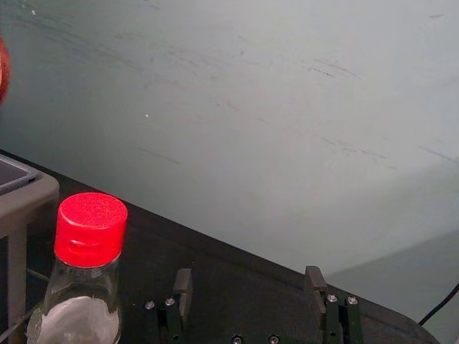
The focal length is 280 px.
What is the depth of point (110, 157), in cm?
75.1
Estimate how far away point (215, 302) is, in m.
0.314
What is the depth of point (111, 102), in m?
0.692
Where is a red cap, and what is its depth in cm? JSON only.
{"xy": [91, 218], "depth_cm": 12.2}
